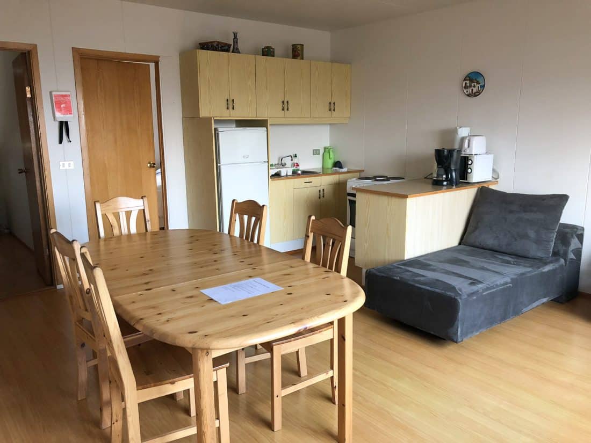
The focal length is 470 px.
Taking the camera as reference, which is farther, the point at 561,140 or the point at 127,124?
the point at 127,124

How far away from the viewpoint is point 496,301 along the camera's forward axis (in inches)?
126

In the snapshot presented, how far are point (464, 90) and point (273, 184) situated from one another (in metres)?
2.17

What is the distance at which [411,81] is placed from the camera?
5.09 m

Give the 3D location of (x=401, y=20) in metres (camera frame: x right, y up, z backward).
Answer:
(1.16, 2.20, -5.09)

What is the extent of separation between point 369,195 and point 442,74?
176 cm

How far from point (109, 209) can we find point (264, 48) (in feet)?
9.10

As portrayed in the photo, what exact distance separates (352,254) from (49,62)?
3.52 m

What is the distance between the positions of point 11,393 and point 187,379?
1413mm

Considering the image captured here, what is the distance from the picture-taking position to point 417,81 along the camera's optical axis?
5027mm

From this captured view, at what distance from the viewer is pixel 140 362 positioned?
1.99m

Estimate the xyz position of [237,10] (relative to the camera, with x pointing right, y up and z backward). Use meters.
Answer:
(-0.59, 2.14, -4.73)

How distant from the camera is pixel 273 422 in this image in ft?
7.49

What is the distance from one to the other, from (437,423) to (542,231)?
7.03 ft

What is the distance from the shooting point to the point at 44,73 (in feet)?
13.2

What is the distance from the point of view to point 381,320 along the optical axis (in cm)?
361

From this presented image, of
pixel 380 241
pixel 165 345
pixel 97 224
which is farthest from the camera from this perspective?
pixel 380 241

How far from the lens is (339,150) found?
609cm

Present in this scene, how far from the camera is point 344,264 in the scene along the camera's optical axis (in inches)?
93.0

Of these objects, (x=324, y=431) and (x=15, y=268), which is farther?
(x=15, y=268)

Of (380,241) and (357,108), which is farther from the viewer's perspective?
(357,108)

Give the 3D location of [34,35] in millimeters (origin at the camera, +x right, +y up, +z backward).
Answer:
(-2200, 1573, -3930)

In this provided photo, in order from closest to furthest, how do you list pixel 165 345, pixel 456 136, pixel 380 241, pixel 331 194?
pixel 165 345 → pixel 380 241 → pixel 456 136 → pixel 331 194
